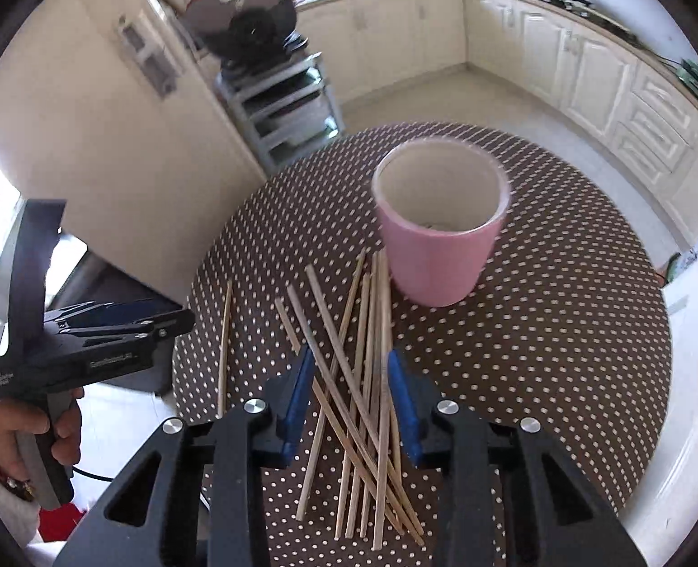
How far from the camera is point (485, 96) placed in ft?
4.152

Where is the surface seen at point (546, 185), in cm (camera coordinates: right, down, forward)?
(21.9, -10.9, 23.8)

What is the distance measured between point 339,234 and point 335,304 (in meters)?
0.071

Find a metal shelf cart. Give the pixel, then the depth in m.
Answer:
(282, 104), 0.676 m

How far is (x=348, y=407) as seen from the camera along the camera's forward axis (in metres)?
0.195

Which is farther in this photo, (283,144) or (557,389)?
(283,144)

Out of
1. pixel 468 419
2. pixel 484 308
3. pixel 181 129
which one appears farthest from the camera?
pixel 181 129

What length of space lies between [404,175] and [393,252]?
50 millimetres

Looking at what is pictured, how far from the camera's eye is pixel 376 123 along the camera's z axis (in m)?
1.295

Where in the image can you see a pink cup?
(438,226)

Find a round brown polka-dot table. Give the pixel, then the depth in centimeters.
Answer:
[554, 352], 17.5 centimeters

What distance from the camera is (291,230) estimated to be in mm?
278

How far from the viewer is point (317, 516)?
162mm

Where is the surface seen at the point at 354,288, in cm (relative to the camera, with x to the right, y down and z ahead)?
(0.5, 0.4, 23.3)

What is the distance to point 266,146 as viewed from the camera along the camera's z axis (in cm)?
76.5

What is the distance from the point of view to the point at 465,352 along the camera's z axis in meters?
0.196

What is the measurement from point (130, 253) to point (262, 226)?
24.7 cm

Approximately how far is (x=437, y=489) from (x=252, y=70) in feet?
2.974

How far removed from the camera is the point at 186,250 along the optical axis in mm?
394

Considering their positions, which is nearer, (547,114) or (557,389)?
(557,389)
